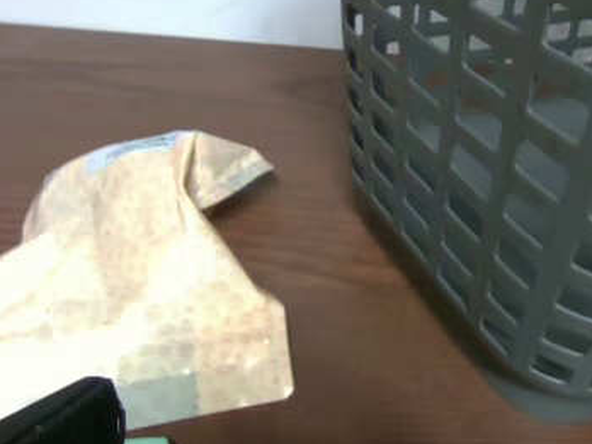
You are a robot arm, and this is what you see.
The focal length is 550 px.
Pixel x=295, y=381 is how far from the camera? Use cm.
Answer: 27.8cm
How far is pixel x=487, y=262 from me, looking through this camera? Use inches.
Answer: 8.8in
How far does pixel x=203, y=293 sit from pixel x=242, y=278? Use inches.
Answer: 0.8in
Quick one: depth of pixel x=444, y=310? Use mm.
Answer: 312mm
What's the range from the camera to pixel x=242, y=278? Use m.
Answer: 0.278m
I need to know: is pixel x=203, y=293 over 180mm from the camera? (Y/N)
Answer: Y
